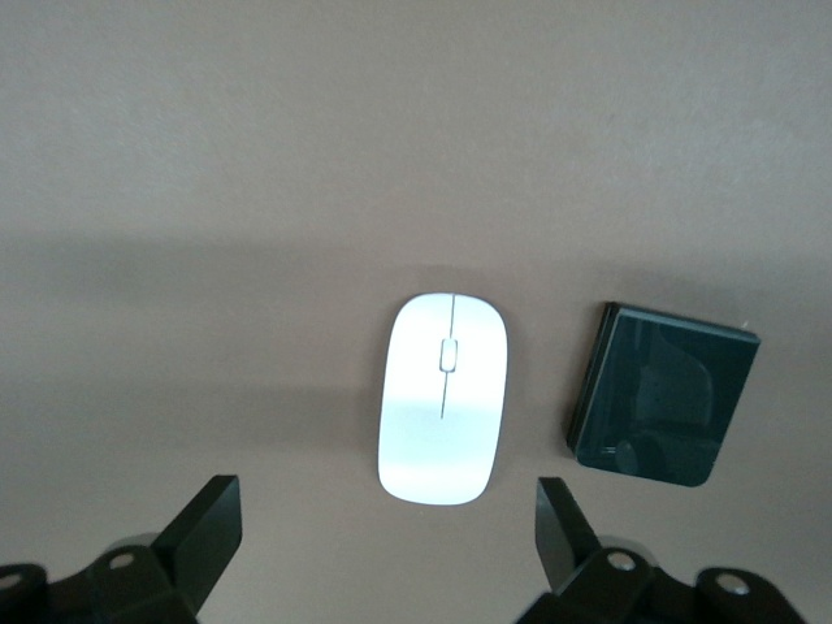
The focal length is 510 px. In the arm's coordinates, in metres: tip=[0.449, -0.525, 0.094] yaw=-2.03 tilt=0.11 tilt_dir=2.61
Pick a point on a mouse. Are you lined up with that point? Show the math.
Mouse: pixel (443, 395)
Spot straight below the gripper: (399, 417)
Offset right in the picture ≈ 0.022 m
Offset up in the picture ≈ 0.011 m
Picture right, in the arm's axes = (cos(yaw), sin(yaw)) = (cos(-2.03), sin(-2.03)) = (-0.443, -0.896)
Picture up, in the arm's axes = (-sin(yaw), cos(yaw)) = (0.896, -0.443)
Move = offset right * picture right + offset up * picture up = 0.022 * (-0.443, -0.896) + 0.011 * (0.896, -0.443) = (0.000, -0.025) m
Target = tip + move = (0.449, -0.525) + (0.000, -0.025) = (0.449, -0.550) m
Distance to move = sqrt(0.000^2 + (-0.025)^2) = 0.025 m
Lined up (within 0.02 m)? 0.025 >= 0.02, so no
